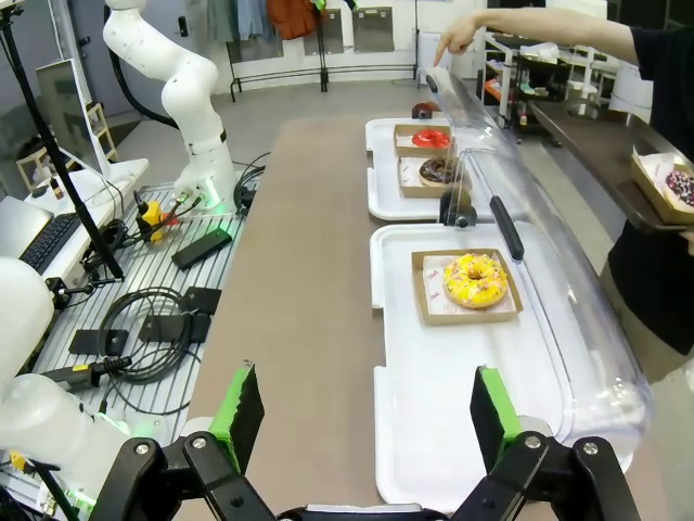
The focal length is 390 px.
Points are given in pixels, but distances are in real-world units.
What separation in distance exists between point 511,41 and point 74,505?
372.1 centimetres

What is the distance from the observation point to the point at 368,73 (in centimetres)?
381.4

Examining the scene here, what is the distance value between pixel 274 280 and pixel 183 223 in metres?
0.536

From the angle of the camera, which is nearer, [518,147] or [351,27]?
[518,147]

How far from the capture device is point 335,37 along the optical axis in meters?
3.524

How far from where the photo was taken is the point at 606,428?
0.808 feet

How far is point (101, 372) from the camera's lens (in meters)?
0.636

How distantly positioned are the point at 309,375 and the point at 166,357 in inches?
14.03

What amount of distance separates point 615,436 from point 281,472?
0.344 metres

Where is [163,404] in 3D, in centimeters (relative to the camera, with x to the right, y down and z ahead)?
(-33.2, 24.1, 62.7)

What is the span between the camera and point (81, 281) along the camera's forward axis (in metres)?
0.859

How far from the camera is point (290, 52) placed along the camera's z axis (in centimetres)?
356.5

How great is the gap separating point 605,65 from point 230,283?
3559 mm

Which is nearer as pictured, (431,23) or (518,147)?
(518,147)

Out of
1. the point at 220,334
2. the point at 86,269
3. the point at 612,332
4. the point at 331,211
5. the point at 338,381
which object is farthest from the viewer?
the point at 86,269

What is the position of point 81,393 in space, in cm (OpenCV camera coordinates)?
(-52.1, 24.1, 62.1)

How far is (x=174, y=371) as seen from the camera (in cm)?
67.8

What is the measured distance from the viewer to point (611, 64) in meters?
2.527

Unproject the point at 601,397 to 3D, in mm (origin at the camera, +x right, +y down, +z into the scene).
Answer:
(200, 100, 253)

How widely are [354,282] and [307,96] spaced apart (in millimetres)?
3476

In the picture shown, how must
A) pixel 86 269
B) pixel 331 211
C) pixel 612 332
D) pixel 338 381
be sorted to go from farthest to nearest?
pixel 86 269 > pixel 331 211 > pixel 338 381 > pixel 612 332

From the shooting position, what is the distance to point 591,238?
6.493ft

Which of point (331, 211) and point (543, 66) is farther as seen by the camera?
point (543, 66)
